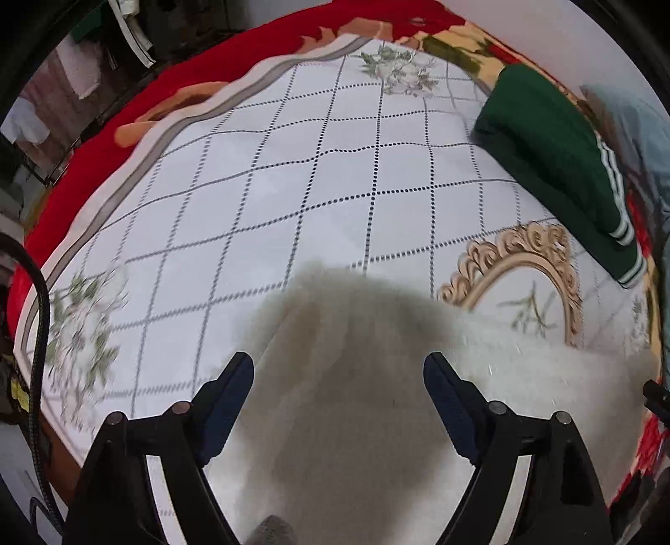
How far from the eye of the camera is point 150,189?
233 millimetres

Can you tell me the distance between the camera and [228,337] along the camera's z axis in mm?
205

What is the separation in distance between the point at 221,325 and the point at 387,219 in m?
0.19

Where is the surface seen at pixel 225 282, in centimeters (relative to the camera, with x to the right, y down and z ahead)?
(-10.3, -0.3, 22.2)

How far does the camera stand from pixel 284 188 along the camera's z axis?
0.25m

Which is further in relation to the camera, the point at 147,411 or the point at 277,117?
the point at 277,117

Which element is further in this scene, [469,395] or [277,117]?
[277,117]

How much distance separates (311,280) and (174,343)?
0.473ft

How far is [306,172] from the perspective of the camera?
0.26 m

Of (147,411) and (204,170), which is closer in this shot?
(147,411)

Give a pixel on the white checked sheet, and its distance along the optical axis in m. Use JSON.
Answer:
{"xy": [293, 176], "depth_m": 0.259}

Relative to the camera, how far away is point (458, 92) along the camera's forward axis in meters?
0.36

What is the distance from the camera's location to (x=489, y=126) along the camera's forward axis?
0.917ft

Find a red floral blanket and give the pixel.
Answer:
(104, 138)

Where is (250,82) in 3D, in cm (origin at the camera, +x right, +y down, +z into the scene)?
(-13.2, -31.2, 28.3)

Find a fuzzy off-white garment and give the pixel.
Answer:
(356, 377)

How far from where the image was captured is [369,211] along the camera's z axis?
255mm

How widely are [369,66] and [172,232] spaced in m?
0.44

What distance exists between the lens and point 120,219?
8.65 inches

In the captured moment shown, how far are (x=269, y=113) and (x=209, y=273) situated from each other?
9.05 inches
